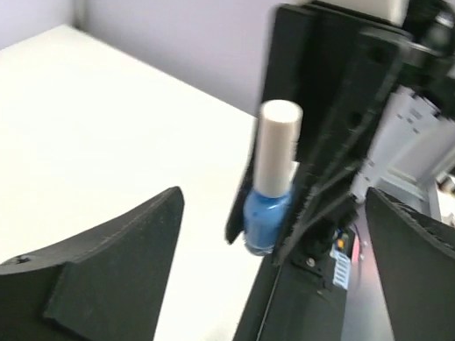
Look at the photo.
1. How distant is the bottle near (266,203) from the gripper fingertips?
It's 16 mm.
